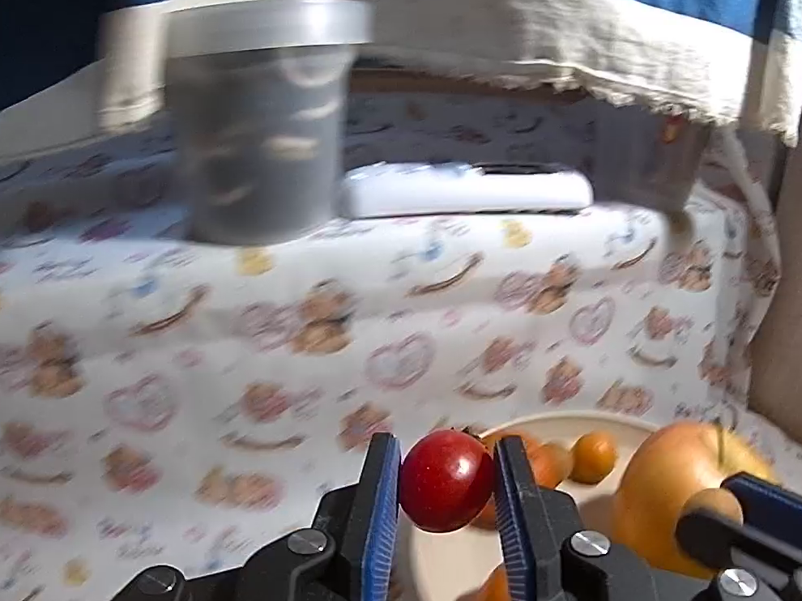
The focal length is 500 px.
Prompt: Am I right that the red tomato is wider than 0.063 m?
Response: No

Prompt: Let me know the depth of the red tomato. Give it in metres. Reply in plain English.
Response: The depth of the red tomato is 0.114 m.

